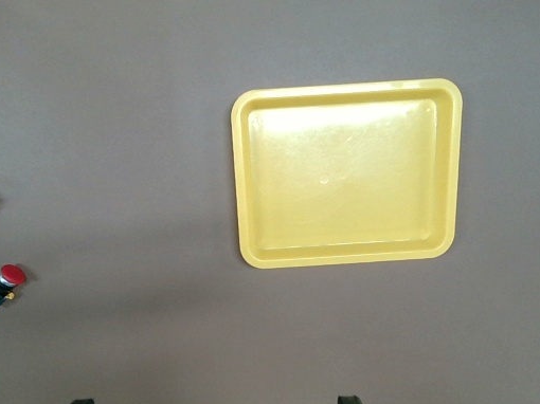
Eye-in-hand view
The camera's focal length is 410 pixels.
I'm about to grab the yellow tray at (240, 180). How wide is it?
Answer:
The yellow tray at (240, 180): about 33.5 centimeters.
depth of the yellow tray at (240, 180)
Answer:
61.0 centimeters from the camera.
